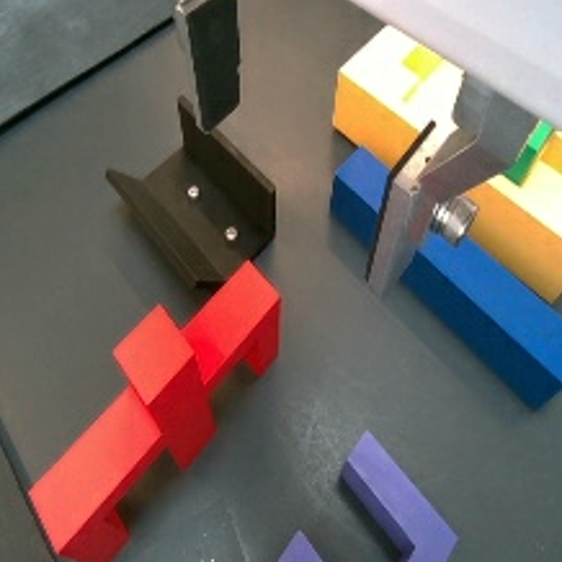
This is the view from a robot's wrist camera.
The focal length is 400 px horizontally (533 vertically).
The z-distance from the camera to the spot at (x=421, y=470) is 11.0in.
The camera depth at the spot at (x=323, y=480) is 10.8in.
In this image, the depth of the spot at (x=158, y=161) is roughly 15.3in.
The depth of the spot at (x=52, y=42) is 16.2in.
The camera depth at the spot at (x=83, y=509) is 7.9in.
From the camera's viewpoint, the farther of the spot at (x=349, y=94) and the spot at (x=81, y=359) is the spot at (x=349, y=94).
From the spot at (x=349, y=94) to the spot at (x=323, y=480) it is 10.0in.
